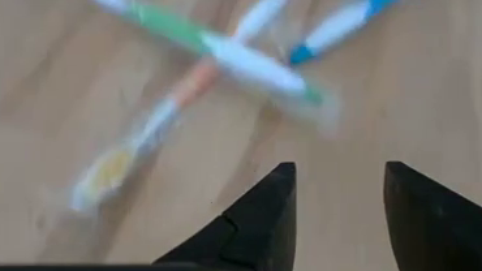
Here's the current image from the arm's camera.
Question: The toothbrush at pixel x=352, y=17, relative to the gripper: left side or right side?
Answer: Right

